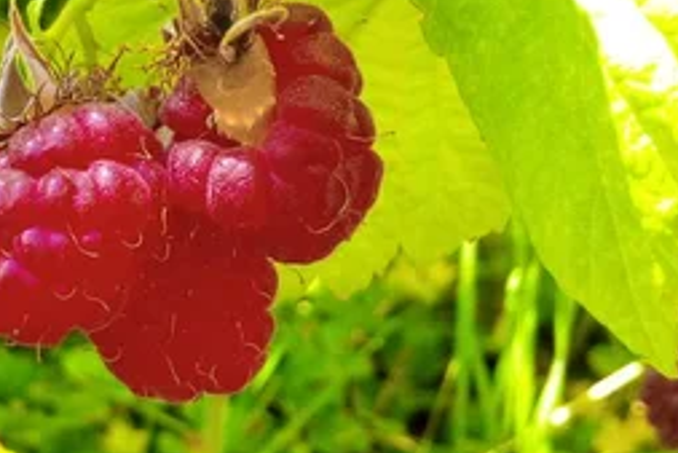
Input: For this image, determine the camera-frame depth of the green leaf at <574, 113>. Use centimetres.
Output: 18.4
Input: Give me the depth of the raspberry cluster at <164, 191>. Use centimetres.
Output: 18.8
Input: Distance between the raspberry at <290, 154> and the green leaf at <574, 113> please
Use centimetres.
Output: 2.2
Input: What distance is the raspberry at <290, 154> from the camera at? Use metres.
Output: 0.187
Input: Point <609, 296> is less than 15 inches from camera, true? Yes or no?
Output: yes
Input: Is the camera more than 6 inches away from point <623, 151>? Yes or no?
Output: yes
